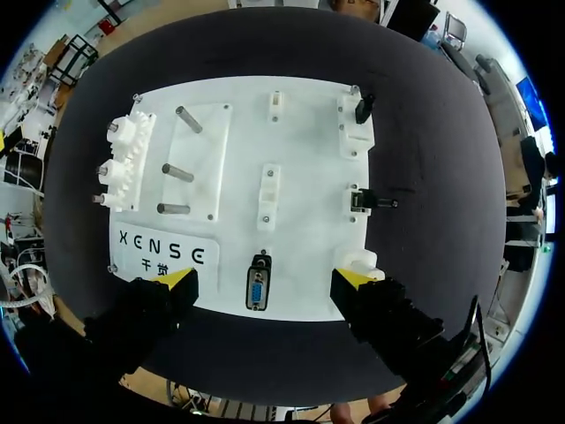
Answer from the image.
In terms of distance to the camera, between pixel (403,254) and the black connector located at (364,107) the larger belongs to pixel (403,254).
Comparing pixel (327,232) and pixel (153,87), the smaller distance from the camera belongs to pixel (327,232).
The camera depth at pixel (257,210) is 16.6 cm.
Looking through the camera, pixel (143,183) is about 17.2 cm away.
The camera depth at pixel (280,142) is 16.7 cm.
Relative to the camera, pixel (286,263) sits at a depth of 16.3 cm.
